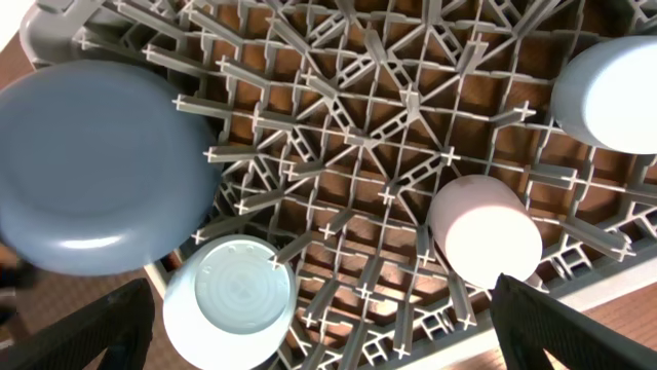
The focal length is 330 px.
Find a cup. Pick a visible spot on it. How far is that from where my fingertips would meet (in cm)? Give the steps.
Where the fingertips would meet: at (324, 305), depth ~ 9.5 cm
Cup: at (487, 235), depth ~ 21.0 cm
Ahead = object depth - fingertip depth = 21.0 - 9.5 = 11.5 cm
Right of the fingertips ~ 10.2 cm
Down from the fingertips ~ -0.2 cm
Straight-line distance = sqrt(ahead**2 + right**2 + down**2) = sqrt(11.5**2 + 10.2**2 + (-0.2)**2) = 15.4 cm
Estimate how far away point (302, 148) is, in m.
0.34
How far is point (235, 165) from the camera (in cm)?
36.0
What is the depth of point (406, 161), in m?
0.32
